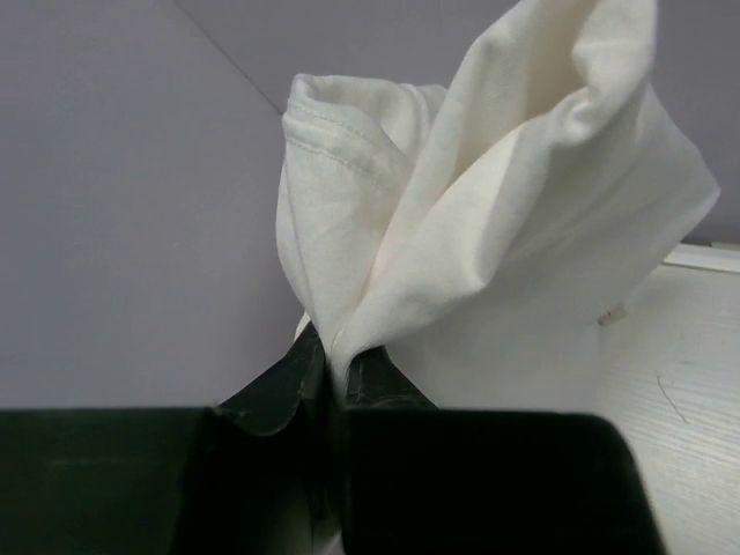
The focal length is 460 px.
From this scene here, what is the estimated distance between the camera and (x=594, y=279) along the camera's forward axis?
184 millimetres

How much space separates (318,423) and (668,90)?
0.914 ft

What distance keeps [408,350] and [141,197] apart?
0.30 meters

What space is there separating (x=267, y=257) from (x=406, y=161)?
1.206 feet

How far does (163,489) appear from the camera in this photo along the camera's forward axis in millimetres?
32

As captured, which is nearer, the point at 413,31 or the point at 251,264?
the point at 413,31

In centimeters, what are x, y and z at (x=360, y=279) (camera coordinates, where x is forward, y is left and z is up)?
(14.3, 0.0, 0.1)

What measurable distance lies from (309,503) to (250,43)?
0.38m

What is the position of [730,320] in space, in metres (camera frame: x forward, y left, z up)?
(0.355, -0.292, -0.031)

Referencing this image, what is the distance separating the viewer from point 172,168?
1.277 feet

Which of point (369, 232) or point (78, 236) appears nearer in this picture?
point (369, 232)

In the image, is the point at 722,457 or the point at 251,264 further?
the point at 251,264

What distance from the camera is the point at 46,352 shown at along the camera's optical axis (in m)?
0.34

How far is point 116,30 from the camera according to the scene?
332 mm

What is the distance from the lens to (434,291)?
0.364 feet

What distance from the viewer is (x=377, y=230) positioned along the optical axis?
147 millimetres

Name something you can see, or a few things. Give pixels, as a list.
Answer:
- white t-shirt (463, 231)

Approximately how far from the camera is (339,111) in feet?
0.43
